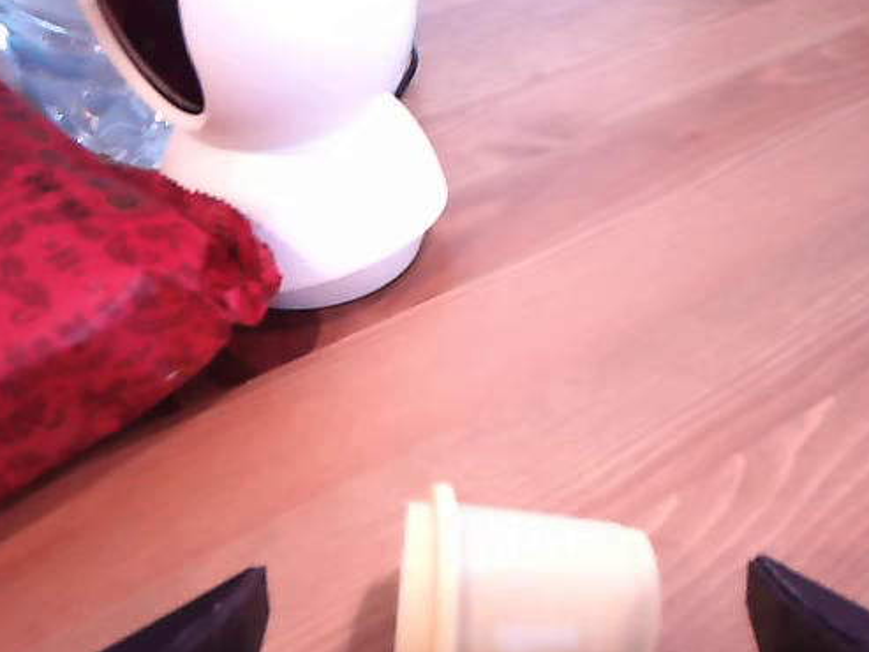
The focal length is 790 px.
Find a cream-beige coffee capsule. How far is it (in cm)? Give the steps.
Location: (524, 596)
Edge pixels: (396, 592), (660, 608)
Apparent size = sqrt((660 - 396)^2 + (608 - 592)^2) = 264 px
Actual size: about 4.6 cm
Distance = focal length * actual size / apparent size = 790 * 4.6 / 264 = 13.8 cm
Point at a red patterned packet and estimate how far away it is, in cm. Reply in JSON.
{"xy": [43, 281], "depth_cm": 16.8}
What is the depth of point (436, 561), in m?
0.126
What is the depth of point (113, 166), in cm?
21.1
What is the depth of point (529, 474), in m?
0.181
